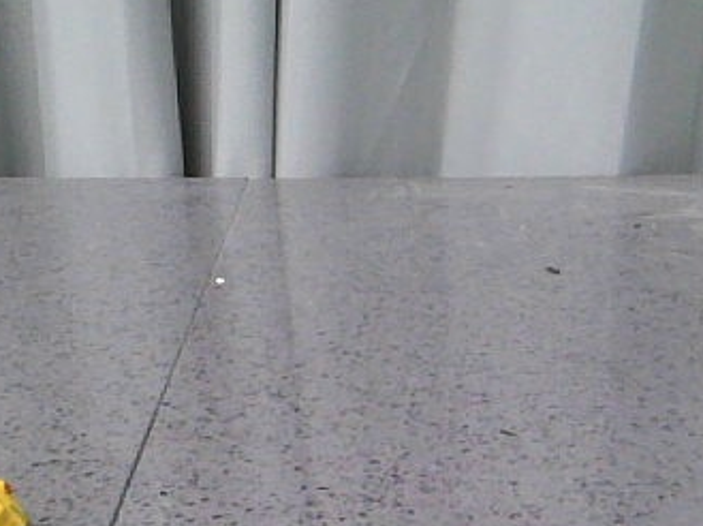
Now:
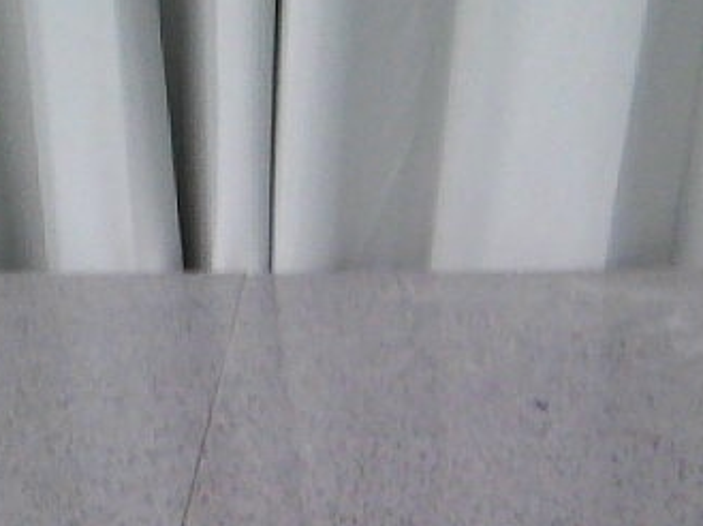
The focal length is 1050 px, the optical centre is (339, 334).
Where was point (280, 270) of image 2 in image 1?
[284, 175]
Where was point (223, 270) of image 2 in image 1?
[225, 176]
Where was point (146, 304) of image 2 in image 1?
[145, 200]
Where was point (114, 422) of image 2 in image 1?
[108, 283]
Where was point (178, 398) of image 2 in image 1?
[176, 266]
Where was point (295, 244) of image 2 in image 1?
[299, 153]
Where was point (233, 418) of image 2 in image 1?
[233, 279]
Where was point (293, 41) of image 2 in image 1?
out of view
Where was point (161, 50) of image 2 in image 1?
out of view
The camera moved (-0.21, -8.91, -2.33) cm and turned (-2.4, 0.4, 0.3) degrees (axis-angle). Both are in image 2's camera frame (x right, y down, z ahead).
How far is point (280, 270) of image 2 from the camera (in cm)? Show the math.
Same point in image 1: (284, 175)
Lens distortion: small
Corrected for the turn = (284, 175) rotated by (2.4, -0.4, -0.3) degrees = (275, 130)
Disparity in y = 130 - 270 = -140 px
Pixels from centre = 130 - 334 = -204 px
Depth = (focal length · move down - pixels from centre · move ahead) / disparity = (1050 · (-8.91) - (-204) · (-2.33)) / (-140) = (-9355.5 - 475.32) / (-140) = -9830.82 / (-140) = 70.2 cm
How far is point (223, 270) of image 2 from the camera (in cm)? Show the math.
Same point in image 1: (225, 176)
Lens distortion: small
Corrected for the turn = (225, 176) rotated by (2.4, -0.4, -0.3) degrees = (216, 131)
Disparity in y = 131 - 270 = -139 px
Pixels from centre = 131 - 334 = -203 px
Depth = (focal length · move down - pixels from centre · move ahead) / disparity = (1050 · (-8.91) - (-203) · (-2.33)) / (-139) = (-9355.5 - 472.99) / (-139) = -9828.49 / (-139) = 70.7 cm
